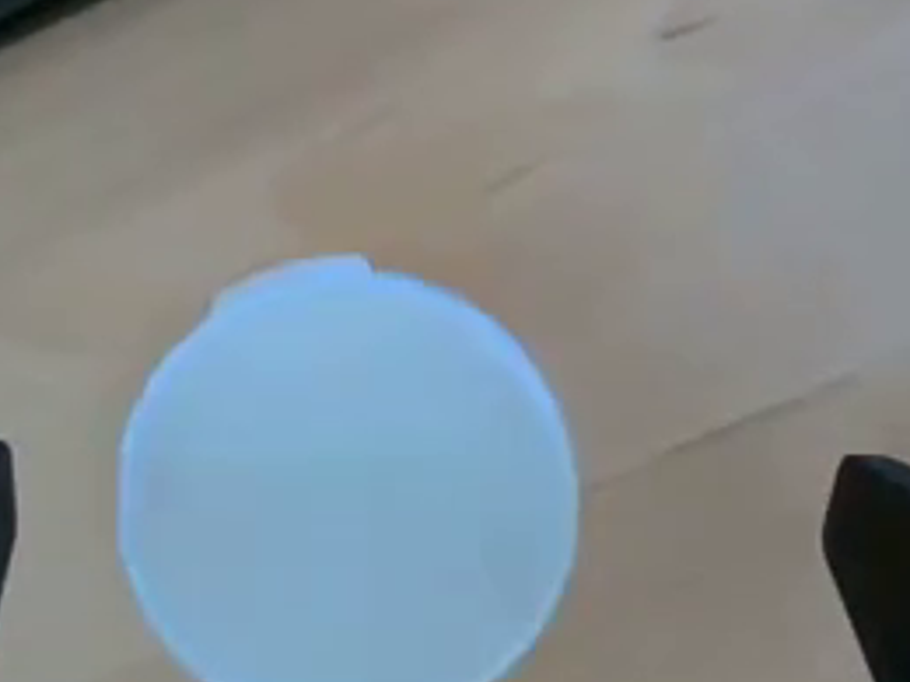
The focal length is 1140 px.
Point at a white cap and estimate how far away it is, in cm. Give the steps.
Pixel: (348, 473)
Edge pixels: (120, 494), (575, 494)
Apparent span = 575 - 120 = 455 px
Physical span ~ 4.3 cm
Distance from the camera = focal length * physical span / apparent span = 1140 * 4.3 / 455 = 10.8 cm
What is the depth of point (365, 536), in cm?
10.8
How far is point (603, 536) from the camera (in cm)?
17.1
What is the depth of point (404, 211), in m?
0.172
